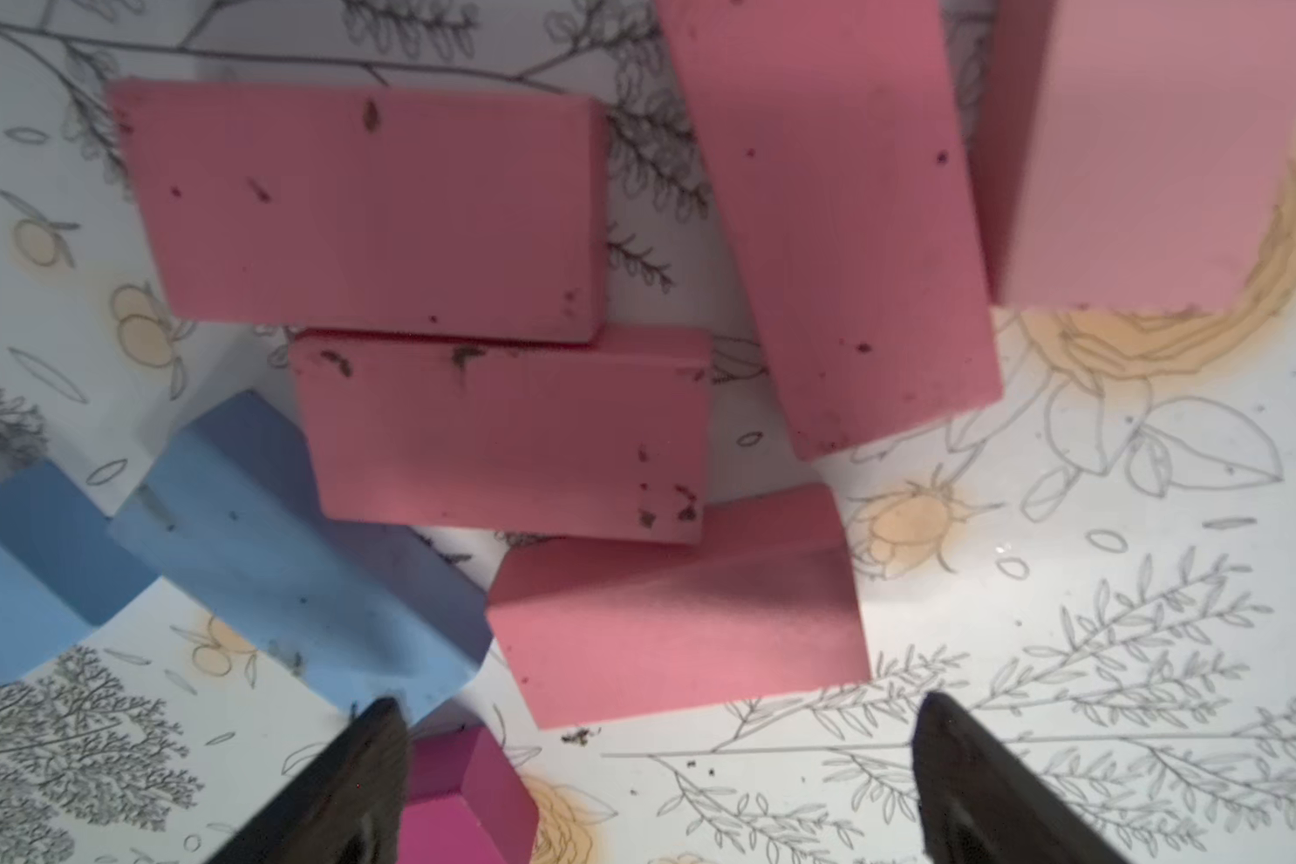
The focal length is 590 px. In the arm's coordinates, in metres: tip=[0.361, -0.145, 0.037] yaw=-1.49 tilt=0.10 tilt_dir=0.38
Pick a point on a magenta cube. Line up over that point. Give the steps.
Magenta cube: pixel (463, 819)
Going straight down, the gripper lands at: (653, 688)
Gap right in the picture ≈ -0.038 m
Gap up in the picture ≈ -0.035 m
Picture right, in the arm's axes = (cos(yaw), sin(yaw)) = (cos(-1.49), sin(-1.49)) = (0.081, -0.997)
Picture up, in the arm's axes = (-sin(yaw), cos(yaw)) = (0.997, 0.081)
Move = gap right × picture right + gap up × picture up = -0.038 × (0.081, -0.997) + (-0.035) × (0.997, 0.081) = (-0.038, 0.035) m
New position = tip + move = (0.361, -0.145) + (-0.038, 0.035) = (0.323, -0.110) m
Length of the move = √((-0.038)² + 0.035²) = 0.052 m
Lined up before moving (within 0.02 m)? 0.052 ≥ 0.02, so no
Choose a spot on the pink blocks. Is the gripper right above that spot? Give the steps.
Pink blocks: pixel (369, 214)
Going straight down, the gripper lands at: (653, 688)
Gap right in the picture ≈ -0.035 m
Gap up in the picture ≈ 0.074 m
Picture right, in the arm's axes = (cos(yaw), sin(yaw)) = (cos(-1.49), sin(-1.49)) = (0.081, -0.997)
Picture up, in the arm's axes = (-sin(yaw), cos(yaw)) = (0.997, 0.081)
Move = gap right × picture right + gap up × picture up = -0.035 × (0.081, -0.997) + 0.074 × (0.997, 0.081) = (0.071, 0.041) m
New position = tip + move = (0.361, -0.145) + (0.071, 0.041) = (0.432, -0.104) m
Length of the move = √(0.071² + 0.041²) = 0.082 m
Lined up (within 0.02 m)? 0.082 ≥ 0.02, so no
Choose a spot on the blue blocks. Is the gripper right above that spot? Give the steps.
Blue blocks: pixel (296, 557)
Going straight down, the gripper lands at: (653, 688)
Gap right in the picture ≈ -0.057 m
Gap up in the picture ≈ 0.024 m
Picture right, in the arm's axes = (cos(yaw), sin(yaw)) = (cos(-1.49), sin(-1.49)) = (0.081, -0.997)
Picture up, in the arm's axes = (-sin(yaw), cos(yaw)) = (0.997, 0.081)
Move = gap right × picture right + gap up × picture up = -0.057 × (0.081, -0.997) + 0.024 × (0.997, 0.081) = (0.019, 0.059) m
New position = tip + move = (0.361, -0.145) + (0.019, 0.059) = (0.380, -0.086) m
Length of the move = √(0.019² + 0.059²) = 0.062 m
Lined up (within 0.02 m)? 0.062 ≥ 0.02, so no
